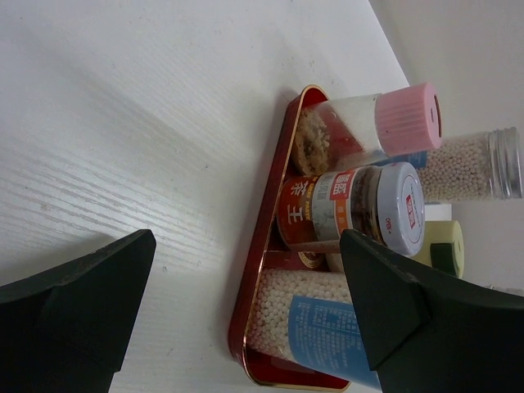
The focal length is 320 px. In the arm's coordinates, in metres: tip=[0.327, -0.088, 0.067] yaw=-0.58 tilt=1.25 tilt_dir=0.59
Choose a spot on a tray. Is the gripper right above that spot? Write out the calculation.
Tray: pixel (260, 246)
Going straight down, the gripper lands at: (173, 240)
Offset right in the image ≈ 0.060 m
Offset up in the image ≈ -0.002 m
Image right, in the arm's axes = (cos(yaw), sin(yaw)) = (cos(-0.58), sin(-0.58)) = (0.836, -0.548)
Image up, in the arm's axes = (-sin(yaw), cos(yaw)) = (0.548, 0.836)
Move = offset right * image right + offset up * image up = 0.060 * (0.836, -0.548) + (-0.002) * (0.548, 0.836) = (0.049, -0.035) m
Goal = tip + move = (0.327, -0.088) + (0.049, -0.035) = (0.376, -0.123) m
Distance to move = sqrt(0.049^2 + (-0.035)^2) = 0.060 m
Lined up (within 0.02 m)? 0.060 >= 0.02, so no
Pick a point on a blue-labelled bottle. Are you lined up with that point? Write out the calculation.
Blue-labelled bottle: pixel (327, 328)
Going straight down, the gripper lands at: (173, 240)
Offset right in the image ≈ 0.053 m
Offset up in the image ≈ -0.049 m
Image right, in the arm's axes = (cos(yaw), sin(yaw)) = (cos(-0.58), sin(-0.58)) = (0.836, -0.548)
Image up, in the arm's axes = (-sin(yaw), cos(yaw)) = (0.548, 0.836)
Move = offset right * image right + offset up * image up = 0.053 * (0.836, -0.548) + (-0.049) * (0.548, 0.836) = (0.017, -0.070) m
Goal = tip + move = (0.327, -0.088) + (0.017, -0.070) = (0.344, -0.158) m
Distance to move = sqrt(0.017^2 + (-0.070)^2) = 0.072 m
Lined up (within 0.02 m)? 0.072 >= 0.02, so no
